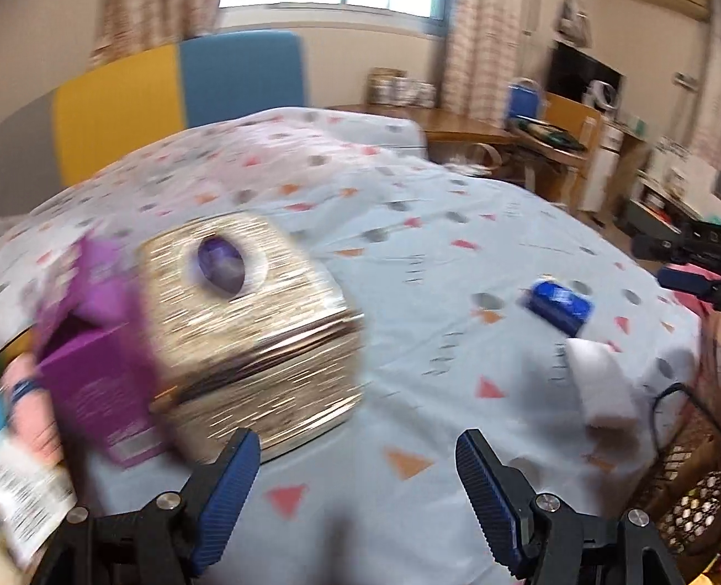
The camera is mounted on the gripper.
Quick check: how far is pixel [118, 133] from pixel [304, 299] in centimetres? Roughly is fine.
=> ~92 cm
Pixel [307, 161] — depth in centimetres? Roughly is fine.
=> ~55 cm
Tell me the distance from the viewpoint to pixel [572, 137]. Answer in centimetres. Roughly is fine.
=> ~145 cm
